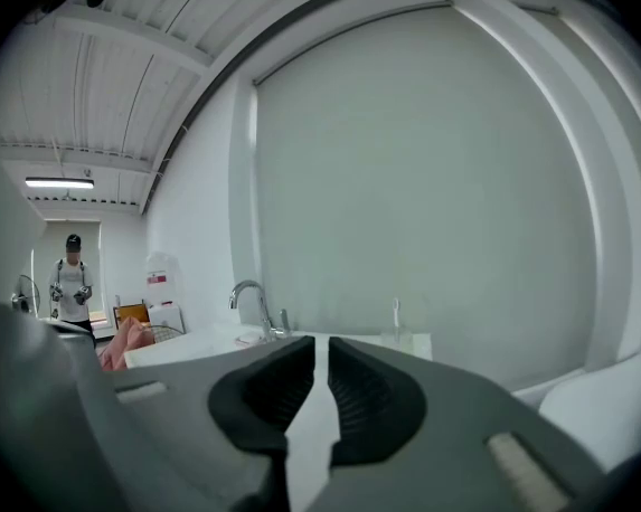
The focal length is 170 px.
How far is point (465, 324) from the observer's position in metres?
0.432

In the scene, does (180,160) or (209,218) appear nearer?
(209,218)

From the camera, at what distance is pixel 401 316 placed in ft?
1.769

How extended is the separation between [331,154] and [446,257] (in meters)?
0.600

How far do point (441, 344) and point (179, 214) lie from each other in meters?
1.890

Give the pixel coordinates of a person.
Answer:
(72,276)

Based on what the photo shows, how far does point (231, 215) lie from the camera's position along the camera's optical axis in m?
0.768

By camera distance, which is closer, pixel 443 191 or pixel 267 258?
pixel 443 191

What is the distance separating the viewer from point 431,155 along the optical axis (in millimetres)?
473

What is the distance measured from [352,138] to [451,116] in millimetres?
398

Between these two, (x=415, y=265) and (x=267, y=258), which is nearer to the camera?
(x=415, y=265)

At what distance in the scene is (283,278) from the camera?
785mm

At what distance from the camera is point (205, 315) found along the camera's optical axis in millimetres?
939

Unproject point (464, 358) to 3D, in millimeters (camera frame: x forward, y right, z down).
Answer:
(424, 498, 357)

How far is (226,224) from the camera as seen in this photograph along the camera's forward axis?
763 mm

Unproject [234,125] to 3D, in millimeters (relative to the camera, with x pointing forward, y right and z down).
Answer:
(805, -522, -784)

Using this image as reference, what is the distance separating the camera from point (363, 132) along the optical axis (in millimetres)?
589

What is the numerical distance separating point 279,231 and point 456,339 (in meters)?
0.850
